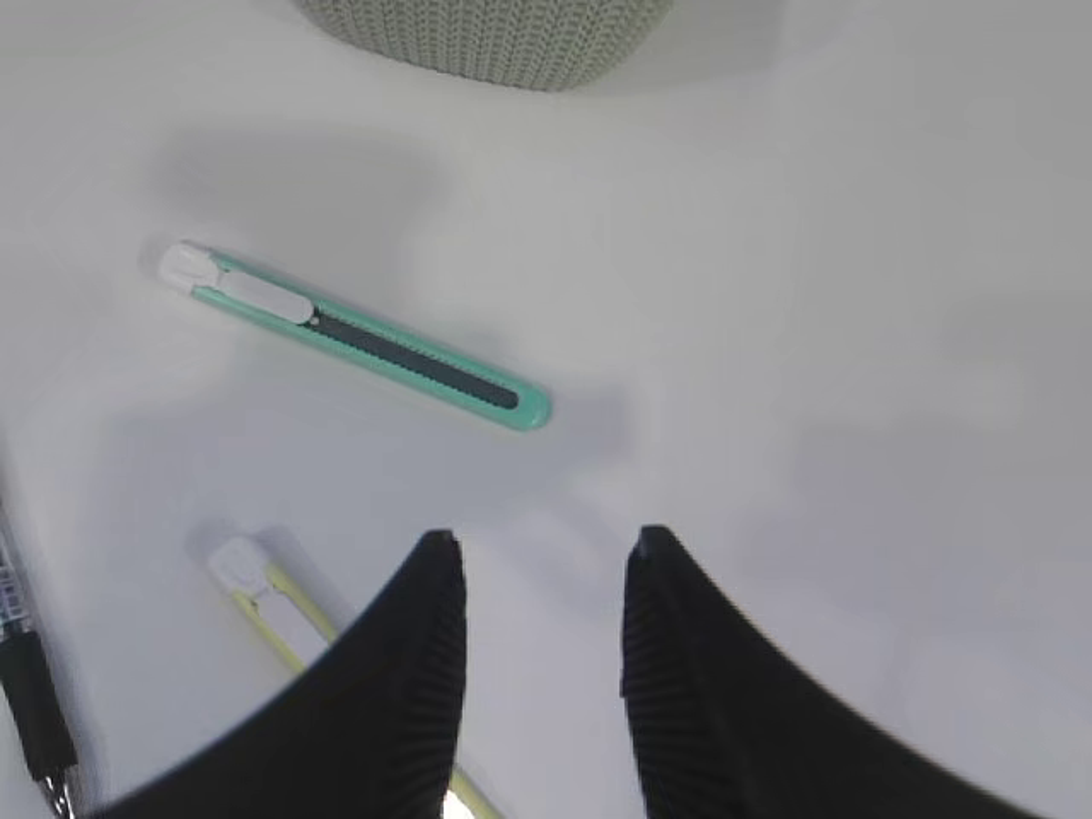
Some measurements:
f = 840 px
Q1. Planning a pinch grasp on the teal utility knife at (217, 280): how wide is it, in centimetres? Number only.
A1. 1.6

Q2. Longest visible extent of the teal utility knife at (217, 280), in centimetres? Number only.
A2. 13.0

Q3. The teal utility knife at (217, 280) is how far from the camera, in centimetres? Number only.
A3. 26.1

